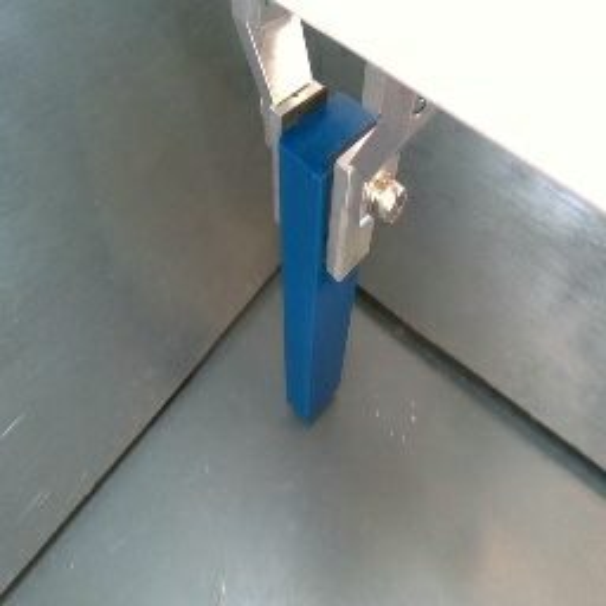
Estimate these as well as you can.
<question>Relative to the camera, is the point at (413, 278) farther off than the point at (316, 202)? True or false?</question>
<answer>true</answer>
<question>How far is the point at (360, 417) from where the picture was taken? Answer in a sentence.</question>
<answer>Looking through the camera, the point at (360, 417) is about 24.6 centimeters away.</answer>
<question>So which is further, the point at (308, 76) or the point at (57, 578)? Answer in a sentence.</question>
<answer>From the camera's viewpoint, the farther of the point at (308, 76) and the point at (57, 578) is the point at (57, 578).</answer>
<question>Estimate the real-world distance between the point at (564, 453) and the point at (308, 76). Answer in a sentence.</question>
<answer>The estimated distance from the point at (308, 76) to the point at (564, 453) is 23.3 centimeters.</answer>
